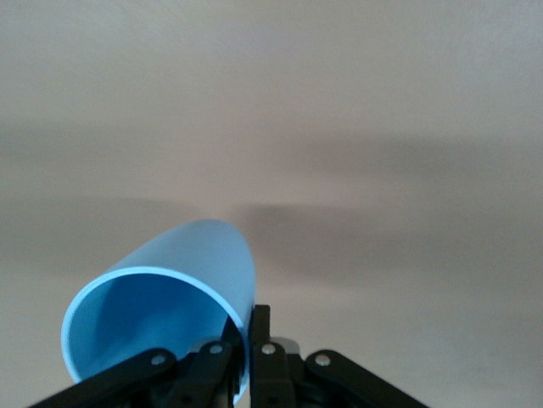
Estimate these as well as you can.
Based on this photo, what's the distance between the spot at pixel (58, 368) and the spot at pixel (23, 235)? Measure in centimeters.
Close to 17.2cm.
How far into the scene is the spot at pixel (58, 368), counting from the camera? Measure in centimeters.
That's 37.6cm.
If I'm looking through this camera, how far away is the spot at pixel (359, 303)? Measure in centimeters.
33.5cm from the camera.
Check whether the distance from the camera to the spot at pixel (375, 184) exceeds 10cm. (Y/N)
Y
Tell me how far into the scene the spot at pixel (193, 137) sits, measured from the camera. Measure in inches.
10.8in.
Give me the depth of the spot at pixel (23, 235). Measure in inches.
Close to 12.3in.
